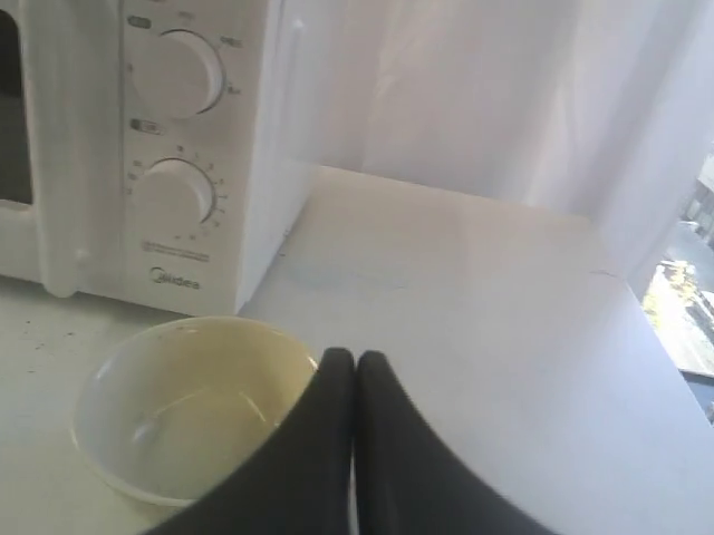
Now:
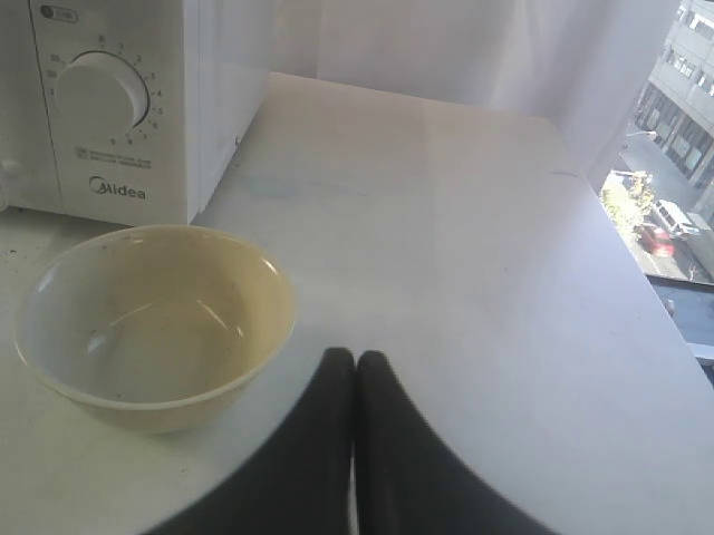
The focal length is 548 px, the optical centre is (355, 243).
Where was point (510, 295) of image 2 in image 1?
[549, 403]
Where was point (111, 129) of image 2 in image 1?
[176, 226]
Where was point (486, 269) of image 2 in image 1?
[525, 373]
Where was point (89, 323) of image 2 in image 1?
[138, 411]
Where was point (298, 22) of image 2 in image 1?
[347, 121]
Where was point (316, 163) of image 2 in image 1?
[358, 255]
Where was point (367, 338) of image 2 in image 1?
hidden
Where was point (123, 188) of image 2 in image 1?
[180, 279]
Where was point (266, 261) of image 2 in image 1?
[307, 355]
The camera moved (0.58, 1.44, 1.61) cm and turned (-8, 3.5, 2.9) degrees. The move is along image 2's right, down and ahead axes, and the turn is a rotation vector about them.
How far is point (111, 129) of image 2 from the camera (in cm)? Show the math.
Same point in image 1: (176, 226)
Lens distortion: small
With the camera's turn undone = (176, 226) rotated by (8, -3.5, -2.9) degrees = (133, 158)
Parallax in y = 158 - 129 = 29 px
Pixels from centre = 158 - 243 = -85 px
Depth = (focal length * move down - pixels from centre * move ahead) / parallax = (548 * 1.44 - (-85) * 1.61) / 29 = (789.12 - (-136.85)) / 29 = 925.97 / 29 = 31.9 cm
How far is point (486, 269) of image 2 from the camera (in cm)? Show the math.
Same point in image 1: (525, 373)
Lens distortion: small
With the camera's turn undone = (525, 373) rotated by (8, -3.5, -2.9) degrees = (490, 285)
Parallax in y = 285 - 269 = 16 px
Pixels from centre = 285 - 243 = 42 px
Depth = (focal length * move down - pixels from centre * move ahead) / parallax = (548 * 1.44 - 42 * 1.61) / 16 = (789.12 - 67.62) / 16 = 721.5 / 16 = 45.1 cm
